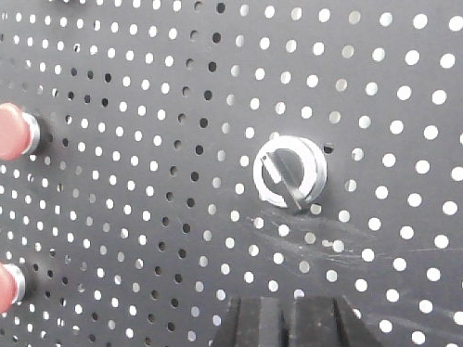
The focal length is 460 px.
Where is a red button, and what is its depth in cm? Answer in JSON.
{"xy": [9, 127], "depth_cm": 31.8}
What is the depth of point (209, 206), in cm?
27.8
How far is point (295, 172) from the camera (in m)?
0.227
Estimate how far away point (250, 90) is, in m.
0.262
